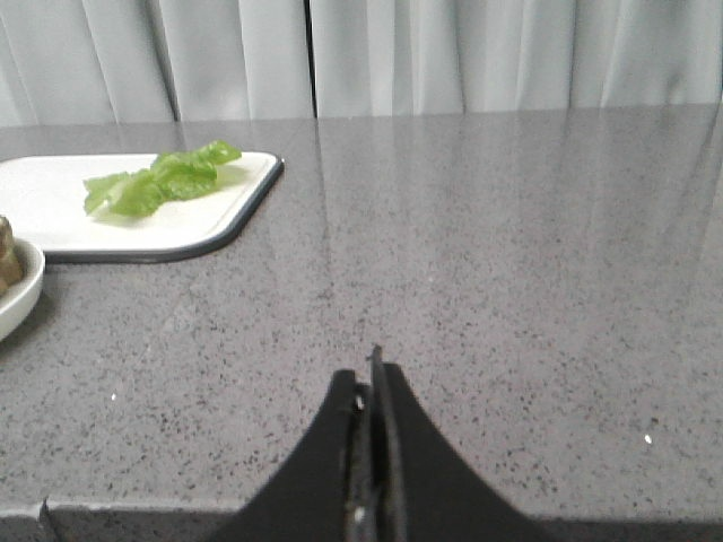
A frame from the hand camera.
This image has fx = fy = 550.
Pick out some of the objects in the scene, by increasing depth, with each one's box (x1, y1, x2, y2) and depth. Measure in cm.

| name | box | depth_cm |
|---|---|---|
| green lettuce leaf | [84, 140, 242, 217] | 47.6 |
| white cutting board | [0, 152, 282, 261] | 49.2 |
| white curtain | [0, 0, 723, 125] | 75.2 |

